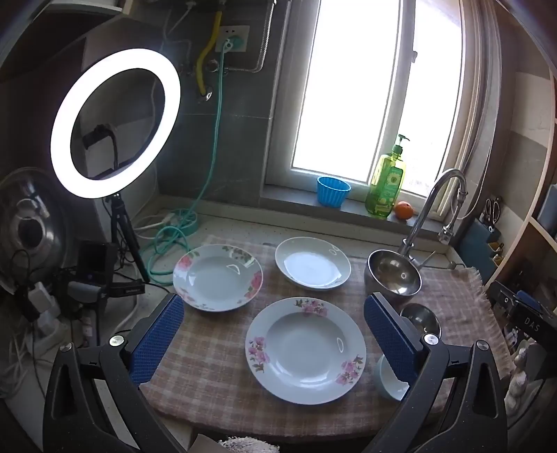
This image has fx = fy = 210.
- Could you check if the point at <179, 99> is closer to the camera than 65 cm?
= Yes.
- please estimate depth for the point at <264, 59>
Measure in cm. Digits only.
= 40.0
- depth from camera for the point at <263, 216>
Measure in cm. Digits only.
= 66.9
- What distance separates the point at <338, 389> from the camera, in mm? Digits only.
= 245
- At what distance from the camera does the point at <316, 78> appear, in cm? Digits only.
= 55.4
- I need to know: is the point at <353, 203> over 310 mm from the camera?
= Yes.
